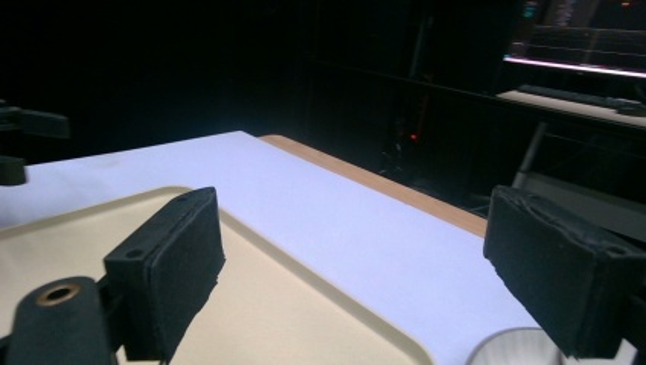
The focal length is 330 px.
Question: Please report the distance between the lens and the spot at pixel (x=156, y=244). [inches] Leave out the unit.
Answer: 2.6

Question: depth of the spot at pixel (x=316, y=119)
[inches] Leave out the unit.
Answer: 63.7

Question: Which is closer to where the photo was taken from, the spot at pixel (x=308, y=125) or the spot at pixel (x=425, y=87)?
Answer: spot at pixel (x=425, y=87)

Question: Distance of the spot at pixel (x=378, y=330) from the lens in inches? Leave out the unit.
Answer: 10.5

